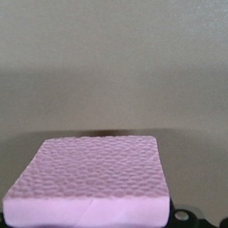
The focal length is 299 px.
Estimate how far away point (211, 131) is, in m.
0.20
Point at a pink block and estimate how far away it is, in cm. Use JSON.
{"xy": [89, 181], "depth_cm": 11.0}
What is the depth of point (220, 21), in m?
0.19
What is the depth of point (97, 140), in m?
0.15
